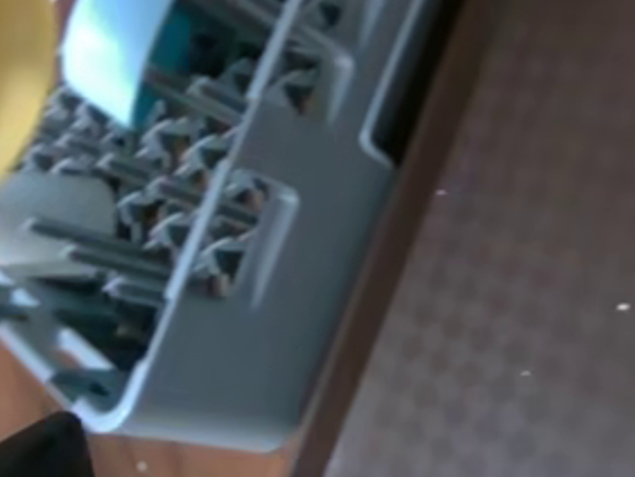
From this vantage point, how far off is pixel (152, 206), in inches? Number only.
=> 20.0
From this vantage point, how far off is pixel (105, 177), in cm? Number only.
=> 54.0
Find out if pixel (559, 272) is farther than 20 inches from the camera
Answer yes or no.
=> No.
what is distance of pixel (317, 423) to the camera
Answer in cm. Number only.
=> 37.2
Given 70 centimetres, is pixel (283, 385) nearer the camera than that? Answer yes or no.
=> Yes.
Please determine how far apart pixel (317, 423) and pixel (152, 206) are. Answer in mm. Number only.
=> 208
